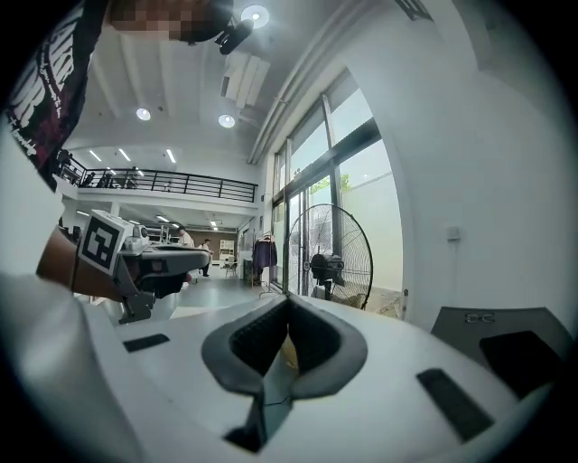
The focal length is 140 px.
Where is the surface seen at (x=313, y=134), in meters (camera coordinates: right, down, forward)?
(0.553, -1.997, 2.520)

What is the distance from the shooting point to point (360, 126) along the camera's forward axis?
1.411m

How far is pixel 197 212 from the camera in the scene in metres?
4.344

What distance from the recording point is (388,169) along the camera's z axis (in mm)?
1224

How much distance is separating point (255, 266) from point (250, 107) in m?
4.474

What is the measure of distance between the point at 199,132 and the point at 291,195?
4.097m

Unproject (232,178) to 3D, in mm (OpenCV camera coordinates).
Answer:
(-2021, -1820, 4602)

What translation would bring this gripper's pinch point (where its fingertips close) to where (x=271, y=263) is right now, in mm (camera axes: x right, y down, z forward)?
(-393, 806, 3120)

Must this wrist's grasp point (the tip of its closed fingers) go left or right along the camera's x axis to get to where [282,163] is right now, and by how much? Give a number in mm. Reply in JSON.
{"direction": "left", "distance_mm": 166}

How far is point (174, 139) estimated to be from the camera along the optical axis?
3.424 m

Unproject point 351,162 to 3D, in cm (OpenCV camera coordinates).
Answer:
(91.1, -94.0, 171.7)

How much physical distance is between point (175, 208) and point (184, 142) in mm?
2388

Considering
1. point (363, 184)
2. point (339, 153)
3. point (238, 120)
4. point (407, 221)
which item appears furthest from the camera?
point (238, 120)

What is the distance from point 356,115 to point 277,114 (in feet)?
7.704

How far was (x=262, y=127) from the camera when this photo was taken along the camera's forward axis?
3.445 metres

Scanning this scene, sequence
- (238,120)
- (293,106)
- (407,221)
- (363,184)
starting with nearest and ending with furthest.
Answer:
1. (407,221)
2. (363,184)
3. (293,106)
4. (238,120)

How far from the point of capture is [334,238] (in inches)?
73.44

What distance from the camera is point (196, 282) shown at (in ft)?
10.684

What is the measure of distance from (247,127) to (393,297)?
545.6 centimetres

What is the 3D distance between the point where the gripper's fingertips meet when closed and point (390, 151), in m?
1.413

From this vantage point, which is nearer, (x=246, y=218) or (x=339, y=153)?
(x=339, y=153)

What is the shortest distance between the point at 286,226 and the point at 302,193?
920mm

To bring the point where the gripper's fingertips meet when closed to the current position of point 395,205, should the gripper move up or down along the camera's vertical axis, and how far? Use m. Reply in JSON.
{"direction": "up", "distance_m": 0.284}

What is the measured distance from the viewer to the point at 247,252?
171.36 inches

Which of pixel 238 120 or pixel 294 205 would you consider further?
pixel 238 120

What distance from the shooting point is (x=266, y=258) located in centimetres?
317.7

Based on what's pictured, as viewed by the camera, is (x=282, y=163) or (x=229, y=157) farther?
(x=229, y=157)
